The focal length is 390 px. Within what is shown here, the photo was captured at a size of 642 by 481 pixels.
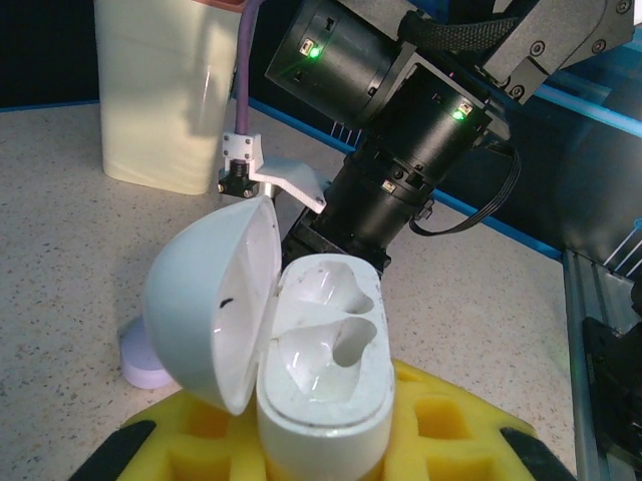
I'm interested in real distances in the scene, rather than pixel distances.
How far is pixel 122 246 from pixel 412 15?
0.978ft

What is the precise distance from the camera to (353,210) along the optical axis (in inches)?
9.52

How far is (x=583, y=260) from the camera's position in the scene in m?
0.641

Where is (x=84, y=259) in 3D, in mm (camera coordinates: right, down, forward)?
(-198, 16, 324)

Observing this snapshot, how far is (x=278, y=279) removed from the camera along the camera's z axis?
0.082 metres

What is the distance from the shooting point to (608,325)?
0.492 metres

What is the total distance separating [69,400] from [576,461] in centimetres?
36.8

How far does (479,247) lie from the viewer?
0.565 metres

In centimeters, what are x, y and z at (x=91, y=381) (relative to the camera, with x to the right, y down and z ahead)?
(-14.5, 8.9, 24.4)

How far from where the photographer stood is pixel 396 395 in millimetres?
68

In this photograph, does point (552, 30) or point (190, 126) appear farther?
point (190, 126)

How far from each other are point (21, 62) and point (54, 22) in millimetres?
69

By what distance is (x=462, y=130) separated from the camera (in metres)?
0.214

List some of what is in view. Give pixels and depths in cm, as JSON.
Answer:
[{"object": "white charging case", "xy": [323, 371], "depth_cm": 6.1}]

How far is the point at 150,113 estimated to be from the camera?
0.388 m

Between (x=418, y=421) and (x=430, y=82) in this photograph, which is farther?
(x=430, y=82)

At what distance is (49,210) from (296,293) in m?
0.377

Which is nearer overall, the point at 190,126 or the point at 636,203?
the point at 190,126
